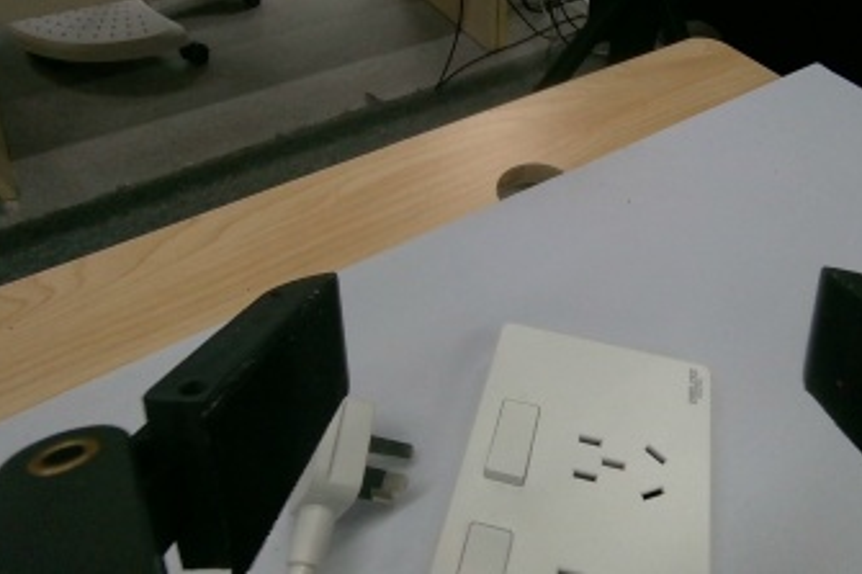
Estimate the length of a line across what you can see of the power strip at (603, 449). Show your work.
True span ≈ 8.5 cm
Edge pixels: (467, 449), (708, 449)
Apparent span = 708 − 467 = 241 px
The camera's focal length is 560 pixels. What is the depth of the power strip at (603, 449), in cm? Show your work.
Depth = focal length × true span ÷ apparent span = 560 × 8.5 ÷ 241 = 19.8 cm
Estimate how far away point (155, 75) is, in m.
1.435
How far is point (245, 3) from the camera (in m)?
1.686
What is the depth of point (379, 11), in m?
1.709
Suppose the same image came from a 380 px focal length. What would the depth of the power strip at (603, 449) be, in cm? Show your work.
Depth = focal length × true span ÷ apparent span = 380 × 8.5 ÷ 241 = 13.4 cm
